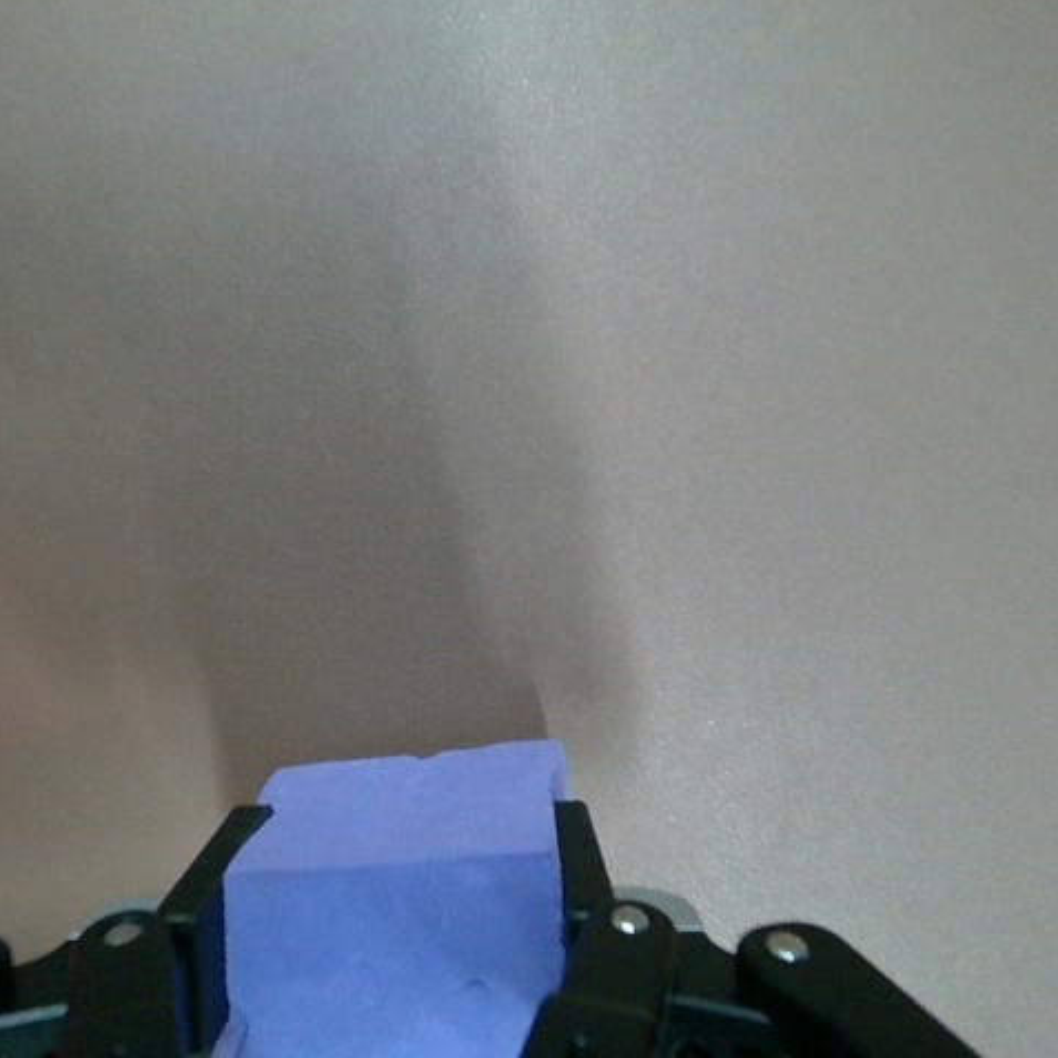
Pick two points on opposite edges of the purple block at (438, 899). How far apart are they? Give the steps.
Physical span ≈ 4.8 cm
Opposite edges: (227, 899), (560, 899)
Span in pixels = 560 - 227 = 333 px
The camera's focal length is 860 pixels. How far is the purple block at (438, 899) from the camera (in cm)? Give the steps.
Depth = focal length × physical span / span in pixels = 860 × 4.8 / 333 = 12.4 cm
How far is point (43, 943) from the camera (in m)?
0.19
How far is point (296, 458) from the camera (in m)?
0.19
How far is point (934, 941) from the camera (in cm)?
18.3
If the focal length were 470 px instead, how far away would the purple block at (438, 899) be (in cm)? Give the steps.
Depth = focal length × physical span / span in pixels = 470 × 4.8 / 333 = 6.8 cm
